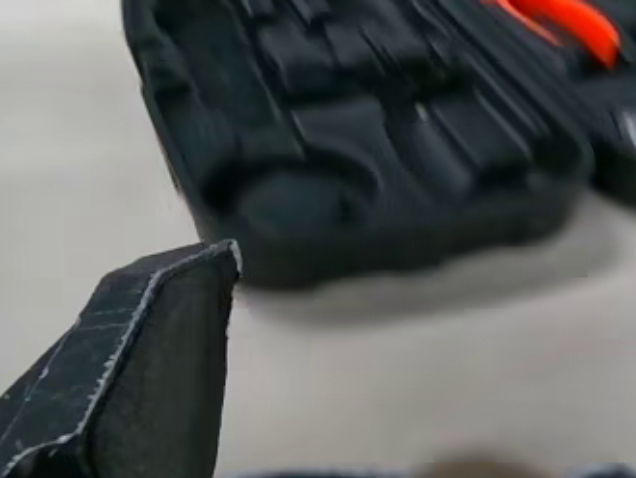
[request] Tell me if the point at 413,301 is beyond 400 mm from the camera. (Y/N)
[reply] N.
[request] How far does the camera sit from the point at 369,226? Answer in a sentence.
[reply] The z-distance from the camera to the point at 369,226 is 246 mm.
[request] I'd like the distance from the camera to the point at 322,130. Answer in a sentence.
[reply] Relative to the camera, the point at 322,130 sits at a depth of 294 mm.
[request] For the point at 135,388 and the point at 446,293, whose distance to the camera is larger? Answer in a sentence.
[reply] Depth comparison of the point at 135,388 and the point at 446,293: the farther is the point at 446,293.
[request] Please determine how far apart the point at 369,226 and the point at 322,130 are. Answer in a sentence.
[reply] A straight line from the point at 369,226 to the point at 322,130 would be 62 mm long.
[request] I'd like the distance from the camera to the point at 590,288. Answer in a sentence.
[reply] The distance between the lens and the point at 590,288 is 253 mm.
